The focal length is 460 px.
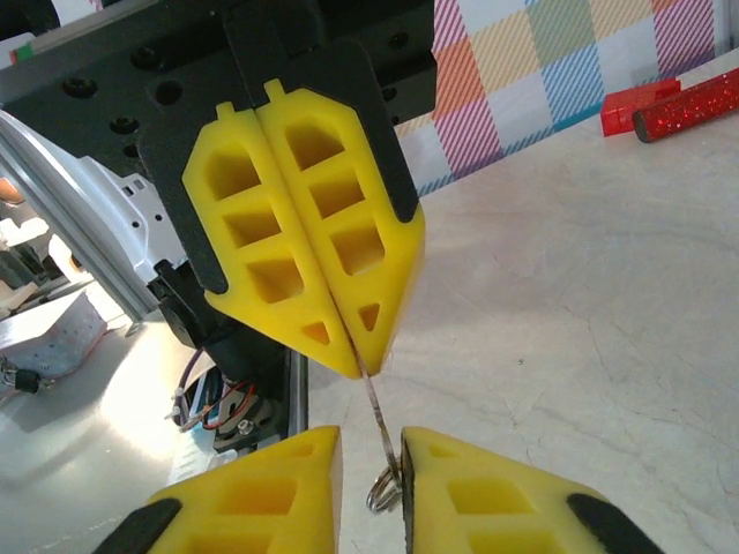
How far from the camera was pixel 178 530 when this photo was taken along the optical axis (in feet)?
0.19

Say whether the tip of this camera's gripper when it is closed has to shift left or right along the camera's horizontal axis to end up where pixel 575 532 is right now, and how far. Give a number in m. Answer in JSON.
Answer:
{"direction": "right", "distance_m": 0.025}

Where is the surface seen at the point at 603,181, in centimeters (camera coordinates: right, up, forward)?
(25.8, 10.4, 48.5)

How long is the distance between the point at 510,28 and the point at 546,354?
0.52 meters

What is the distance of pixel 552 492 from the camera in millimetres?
65

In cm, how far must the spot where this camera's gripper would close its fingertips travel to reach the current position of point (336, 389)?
31.2

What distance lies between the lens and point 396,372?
383 millimetres

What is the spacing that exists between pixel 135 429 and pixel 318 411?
0.771 ft

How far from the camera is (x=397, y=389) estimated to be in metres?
0.37

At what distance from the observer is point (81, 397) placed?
0.61 m

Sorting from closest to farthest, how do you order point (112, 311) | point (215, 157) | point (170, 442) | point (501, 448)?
point (215, 157) < point (501, 448) < point (170, 442) < point (112, 311)

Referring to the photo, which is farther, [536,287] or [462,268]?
[462,268]

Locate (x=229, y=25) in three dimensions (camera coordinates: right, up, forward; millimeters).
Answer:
(-28, 52, 92)

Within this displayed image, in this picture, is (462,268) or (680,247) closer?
(680,247)

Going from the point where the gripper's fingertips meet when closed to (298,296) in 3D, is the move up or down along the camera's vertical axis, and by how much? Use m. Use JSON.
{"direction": "up", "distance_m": 0.031}

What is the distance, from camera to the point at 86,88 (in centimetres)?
10.0

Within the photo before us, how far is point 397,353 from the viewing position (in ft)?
1.32

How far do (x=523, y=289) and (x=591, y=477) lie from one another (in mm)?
183

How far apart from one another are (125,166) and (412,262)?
0.293 feet

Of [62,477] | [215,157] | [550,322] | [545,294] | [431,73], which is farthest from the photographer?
[62,477]

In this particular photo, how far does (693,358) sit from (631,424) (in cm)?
6.2

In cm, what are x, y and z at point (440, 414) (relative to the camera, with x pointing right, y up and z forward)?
(5.5, -9.8, 32.7)

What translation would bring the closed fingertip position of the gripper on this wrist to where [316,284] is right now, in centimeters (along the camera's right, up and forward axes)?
(-1.1, 3.4, 0.3)

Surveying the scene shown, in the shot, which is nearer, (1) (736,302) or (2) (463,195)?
(1) (736,302)

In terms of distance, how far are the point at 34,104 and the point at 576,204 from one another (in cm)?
47.6

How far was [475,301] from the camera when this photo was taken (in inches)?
16.29

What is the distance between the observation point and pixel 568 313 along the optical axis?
0.35 m
